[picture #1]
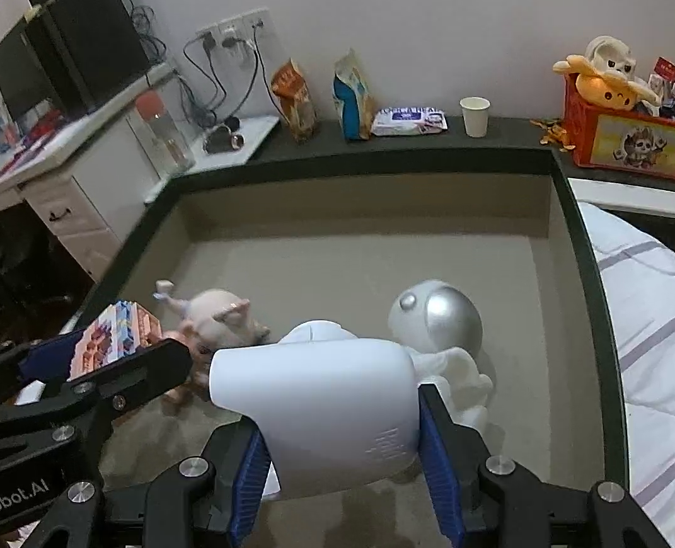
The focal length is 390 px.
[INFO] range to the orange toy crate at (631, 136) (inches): 24.9
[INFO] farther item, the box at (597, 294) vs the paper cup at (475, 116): paper cup
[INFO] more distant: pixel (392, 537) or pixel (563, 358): pixel (563, 358)
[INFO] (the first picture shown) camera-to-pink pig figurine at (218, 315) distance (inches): 7.5
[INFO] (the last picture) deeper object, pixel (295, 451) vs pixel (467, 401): pixel (467, 401)
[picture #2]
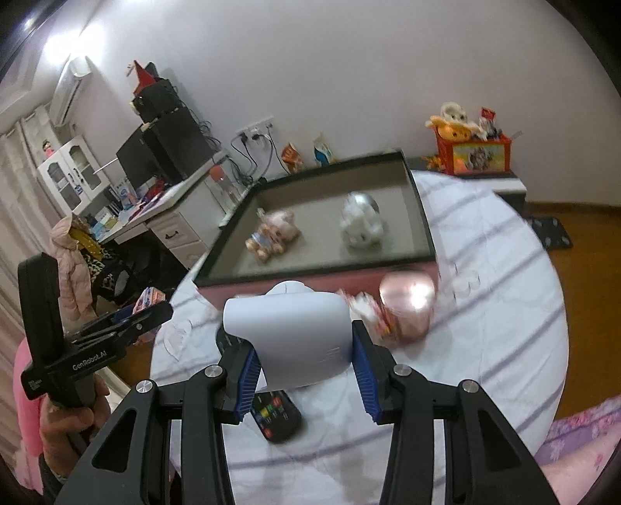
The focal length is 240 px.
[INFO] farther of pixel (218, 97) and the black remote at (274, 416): pixel (218, 97)
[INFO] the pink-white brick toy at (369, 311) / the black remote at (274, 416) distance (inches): 4.8
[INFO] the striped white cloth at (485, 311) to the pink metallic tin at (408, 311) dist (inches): 3.6
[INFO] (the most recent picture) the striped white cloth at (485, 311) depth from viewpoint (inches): 6.8
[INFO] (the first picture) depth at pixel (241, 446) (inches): 3.3
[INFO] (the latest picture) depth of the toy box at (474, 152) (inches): 27.7
